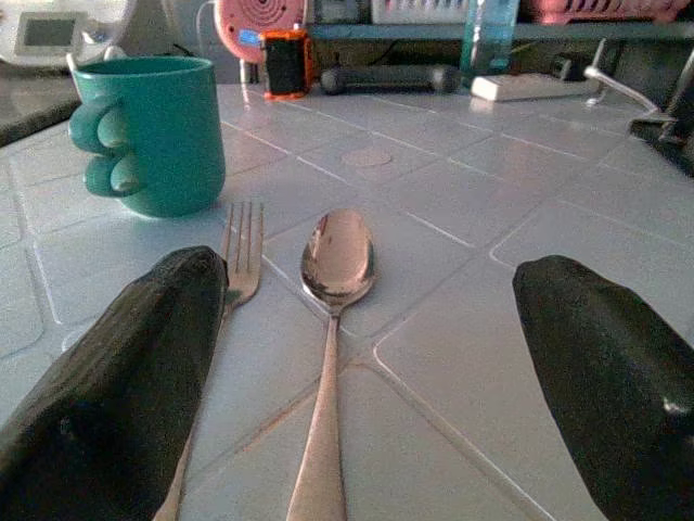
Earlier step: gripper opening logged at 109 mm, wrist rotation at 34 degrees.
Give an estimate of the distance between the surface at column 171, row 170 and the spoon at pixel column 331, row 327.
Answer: about 14.2 centimetres
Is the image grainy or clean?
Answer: Grainy, with visible noise
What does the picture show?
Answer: A gripper's two dark fingers reach over a tiled surface holding a fork, a spoon and a green mug, with assorted items in the background.
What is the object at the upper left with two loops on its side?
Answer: A green mug
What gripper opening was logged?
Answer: 109 mm
